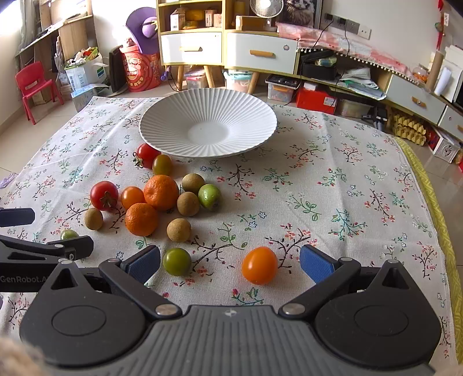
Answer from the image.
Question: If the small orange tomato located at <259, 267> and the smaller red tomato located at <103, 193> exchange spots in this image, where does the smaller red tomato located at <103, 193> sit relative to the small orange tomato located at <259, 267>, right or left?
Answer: right

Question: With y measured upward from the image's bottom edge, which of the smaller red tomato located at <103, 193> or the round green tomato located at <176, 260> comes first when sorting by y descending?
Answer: the smaller red tomato

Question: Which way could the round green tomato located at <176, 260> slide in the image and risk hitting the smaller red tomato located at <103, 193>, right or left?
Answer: left

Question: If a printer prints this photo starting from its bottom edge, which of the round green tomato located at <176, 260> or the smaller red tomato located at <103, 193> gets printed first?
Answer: the round green tomato

